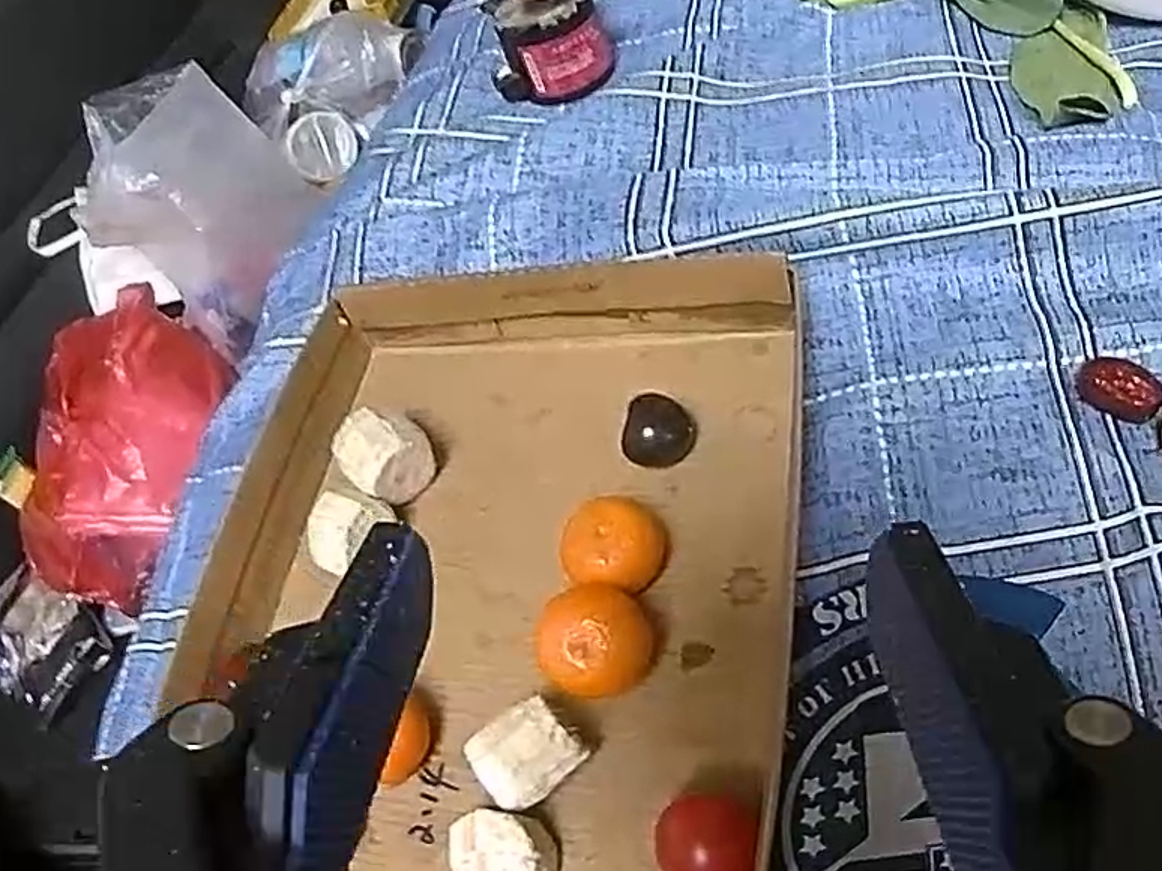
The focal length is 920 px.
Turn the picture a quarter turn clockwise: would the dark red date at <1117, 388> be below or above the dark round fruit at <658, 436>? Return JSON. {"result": "below"}
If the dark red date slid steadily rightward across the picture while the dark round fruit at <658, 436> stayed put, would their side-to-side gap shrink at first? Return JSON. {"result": "no"}
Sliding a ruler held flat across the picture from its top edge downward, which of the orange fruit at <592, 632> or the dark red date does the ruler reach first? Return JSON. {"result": "the dark red date"}
